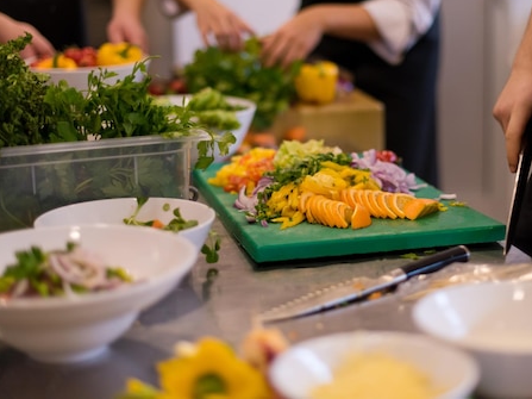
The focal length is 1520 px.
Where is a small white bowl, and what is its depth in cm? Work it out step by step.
Pixel: (129, 209)
Edge pixels: (38, 216), (214, 216)
Size in the image = 214 - 38 = 176 px
Real size ≈ 19.6 cm
Distance from the camera = focal length * real size / size in the image = 1520 * 19.6 / 176 = 169.3 cm
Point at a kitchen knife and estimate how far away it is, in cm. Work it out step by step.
Pixel: (362, 286)
Edge pixels: (262, 319), (469, 250)
Size in the image = sqrt((469 - 262)^2 + (319 - 250)^2) = 218 px
Real size ≈ 22.2 cm
Distance from the camera = focal length * real size / size in the image = 1520 * 22.2 / 218 = 154.8 cm
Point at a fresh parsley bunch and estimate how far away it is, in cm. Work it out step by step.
Pixel: (244, 79)
Edge pixels: (193, 60), (293, 97)
Size in the image = sqrt((293 - 193)^2 + (97 - 60)^2) = 107 px
Real size ≈ 19.9 cm
Distance from the camera = focal length * real size / size in the image = 1520 * 19.9 / 107 = 282.7 cm
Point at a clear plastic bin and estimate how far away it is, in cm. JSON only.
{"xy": [73, 176], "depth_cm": 171.9}
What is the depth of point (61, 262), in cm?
140.3
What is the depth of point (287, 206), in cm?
180.8
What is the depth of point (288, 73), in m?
2.897
